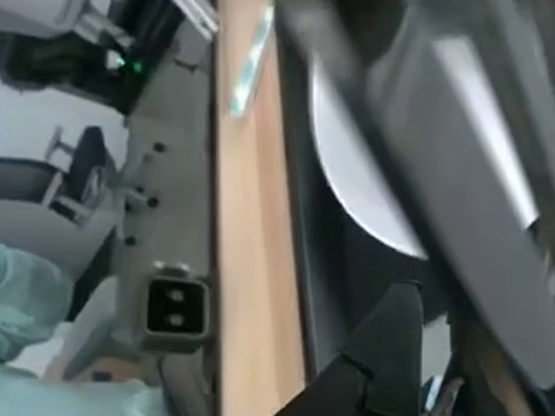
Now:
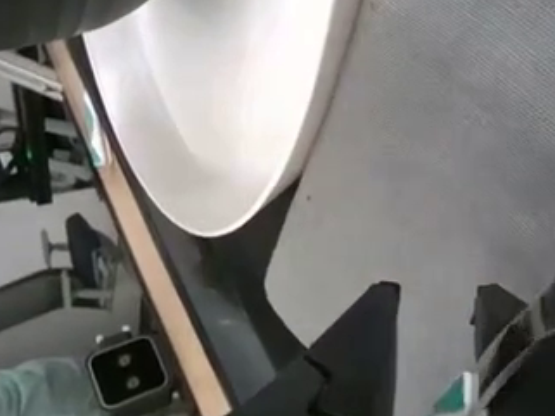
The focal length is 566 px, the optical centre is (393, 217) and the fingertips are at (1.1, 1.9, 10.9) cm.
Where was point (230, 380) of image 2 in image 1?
[315, 363]
